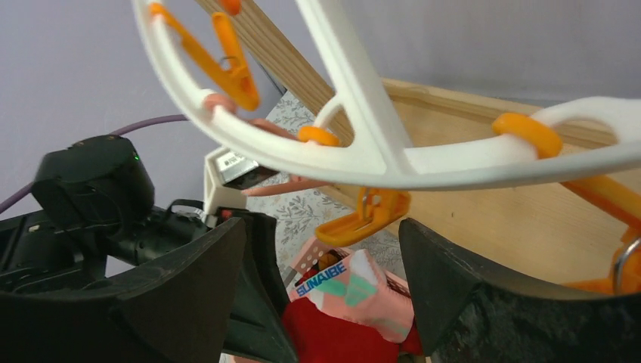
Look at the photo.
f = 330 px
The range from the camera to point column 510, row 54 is 51 cm.
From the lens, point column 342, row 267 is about 42 cm away.
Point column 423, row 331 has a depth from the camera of 11 cm.
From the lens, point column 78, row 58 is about 62 cm away.
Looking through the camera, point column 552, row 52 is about 47 cm away.
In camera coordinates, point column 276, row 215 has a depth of 66 cm.
